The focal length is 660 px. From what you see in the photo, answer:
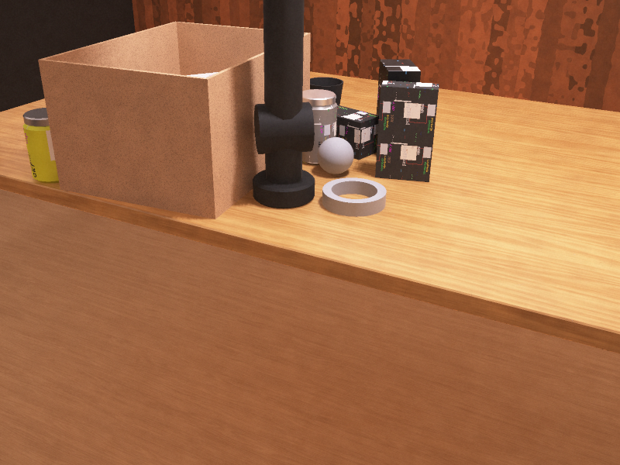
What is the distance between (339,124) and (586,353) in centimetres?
146.1

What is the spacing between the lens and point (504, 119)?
4.990ft

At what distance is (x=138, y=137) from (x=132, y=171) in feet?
0.203

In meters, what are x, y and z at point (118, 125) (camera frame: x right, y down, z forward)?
(-0.298, -0.167, 1.021)

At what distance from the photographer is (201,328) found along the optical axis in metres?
2.349

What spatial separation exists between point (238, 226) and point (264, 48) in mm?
271

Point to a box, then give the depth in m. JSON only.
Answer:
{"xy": [406, 130], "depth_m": 1.141}

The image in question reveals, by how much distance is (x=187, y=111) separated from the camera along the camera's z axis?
96.3 cm

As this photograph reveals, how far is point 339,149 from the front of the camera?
3.816ft

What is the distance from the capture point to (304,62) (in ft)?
4.138

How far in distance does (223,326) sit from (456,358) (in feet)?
2.700

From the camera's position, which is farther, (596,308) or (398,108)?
(398,108)

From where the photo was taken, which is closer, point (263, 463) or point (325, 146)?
point (325, 146)

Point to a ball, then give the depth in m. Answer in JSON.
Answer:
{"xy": [335, 155], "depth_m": 1.162}

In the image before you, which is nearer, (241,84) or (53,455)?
(241,84)

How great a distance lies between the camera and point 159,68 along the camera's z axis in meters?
1.322

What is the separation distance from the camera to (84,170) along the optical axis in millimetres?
1085

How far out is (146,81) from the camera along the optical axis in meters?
0.968

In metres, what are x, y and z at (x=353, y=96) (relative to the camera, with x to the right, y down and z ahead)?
(0.112, -0.349, 1.683)
